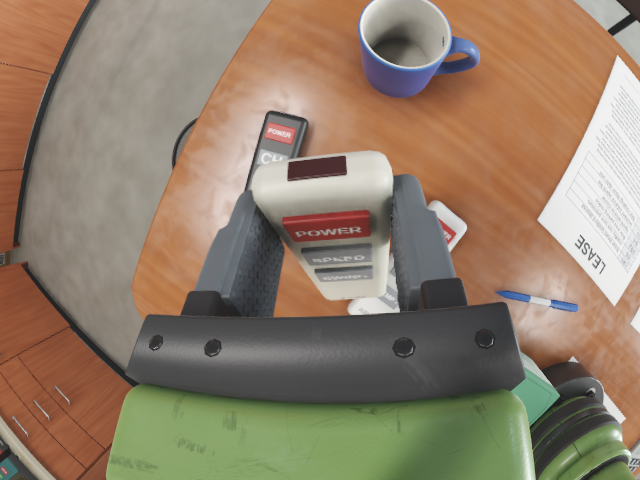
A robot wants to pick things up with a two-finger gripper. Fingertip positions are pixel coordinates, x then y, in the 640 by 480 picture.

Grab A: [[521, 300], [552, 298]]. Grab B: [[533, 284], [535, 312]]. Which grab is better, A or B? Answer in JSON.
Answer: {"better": "B", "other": "too_narrow"}

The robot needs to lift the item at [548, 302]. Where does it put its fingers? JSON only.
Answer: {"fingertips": [[535, 311], [543, 288]]}

